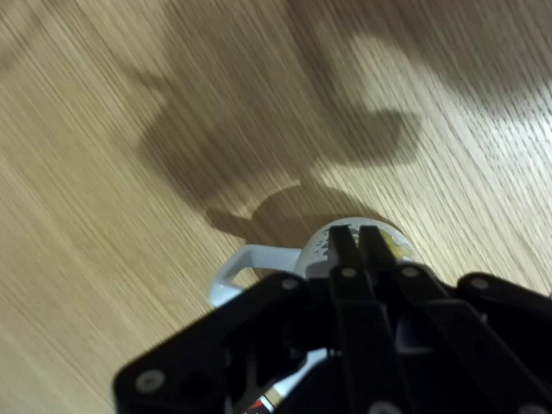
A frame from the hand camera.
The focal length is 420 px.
Is the spot at (58, 273) out past 50 cm from the camera?
Answer:
No.
Looking at this photo, what's the depth of the spot at (354, 298)?
Answer:
Around 11.1 cm.
which one is more distant the spot at (501, 243) or the spot at (184, 236)
Answer:
The spot at (184, 236).
Tell me the distance between the camera and the spot at (509, 80).
Answer:
Around 22.1 cm.
Could you estimate how far the spot at (250, 56) is from the camera?
Answer:
Around 25.0 cm.
How far away does the spot at (146, 79) sit from the point where this was shot?
Answer:
Around 27.2 cm.
Judging from the image, how far is the spot at (250, 56) from the spot at (146, 79)?
Answer:
Around 7.2 cm.
